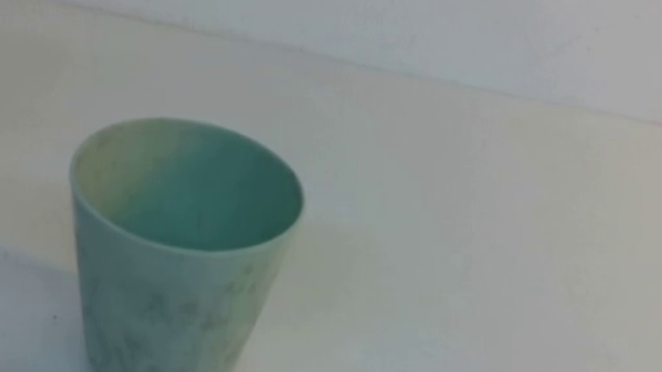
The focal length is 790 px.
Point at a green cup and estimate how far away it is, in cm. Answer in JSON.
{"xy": [182, 261], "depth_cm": 24.1}
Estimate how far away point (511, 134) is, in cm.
55.0
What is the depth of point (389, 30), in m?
0.57
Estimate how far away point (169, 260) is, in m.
0.24
